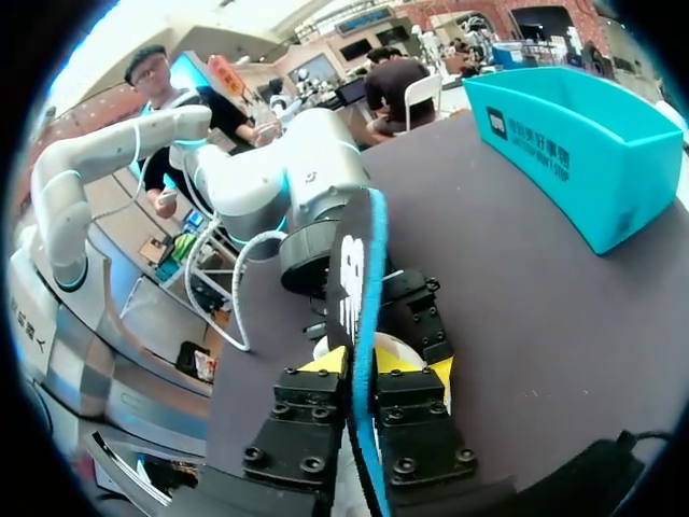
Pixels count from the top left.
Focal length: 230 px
**Question:** Range to the point at (441, 145)?
**Answer:** I'd estimate 444 mm.

**Question:** So is the point at (221, 364) further from the camera than 520 mm, would you say? (yes/no)
**Answer:** no

**Question:** Is the camera closer to the point at (460, 243) than to the point at (236, 148)? (yes/no)
**Answer:** yes

**Question:** Estimate how far from the lens the point at (376, 209) is.
**Answer:** 98 mm or so.

**Question:** Depth check: is the point at (457, 317) in front of the point at (286, 355) from the camera's point of view? (yes/no)
**Answer:** yes

**Question:** Distance, the point at (457, 317) to the point at (221, 364)?
**Answer:** About 432 mm.

